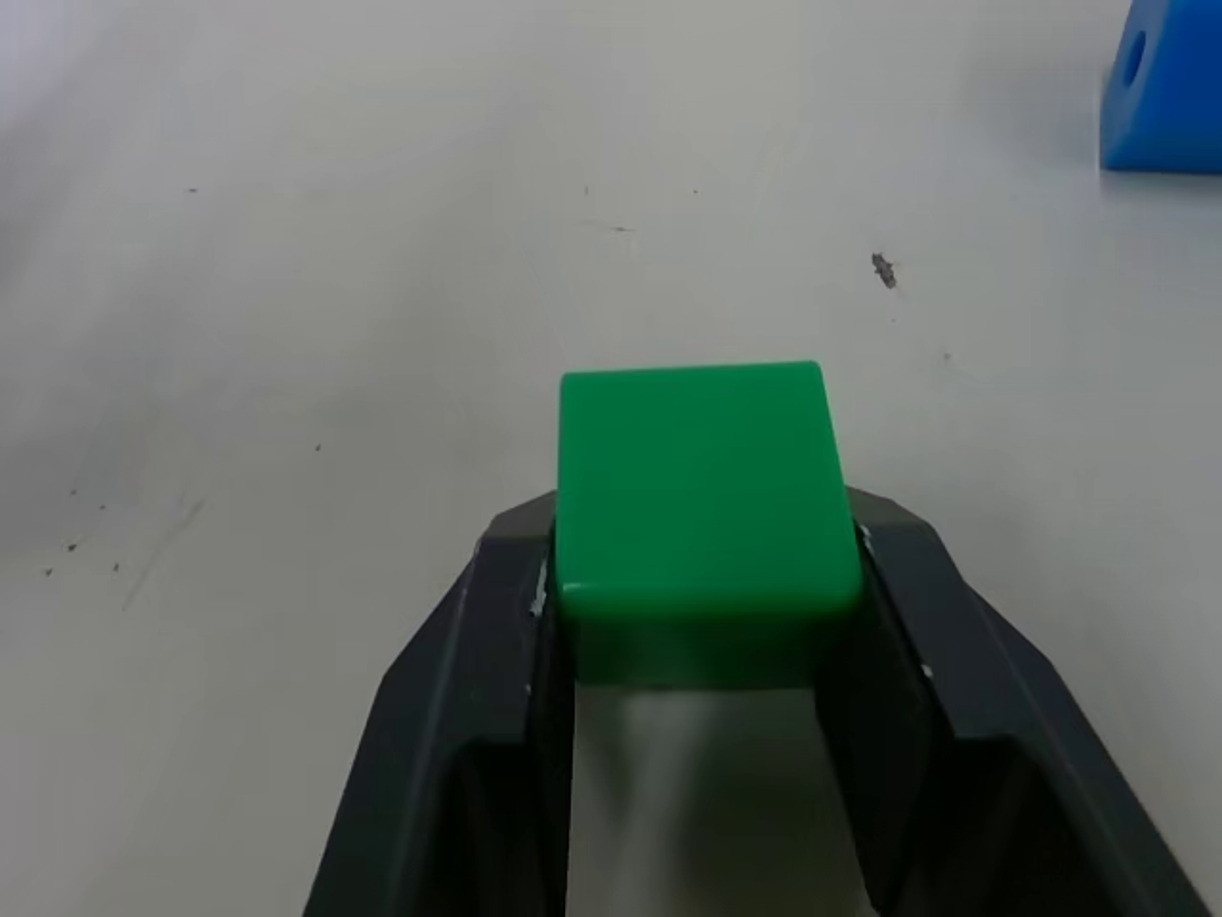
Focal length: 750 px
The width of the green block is 1.1in.
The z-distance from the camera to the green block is 2.8in.
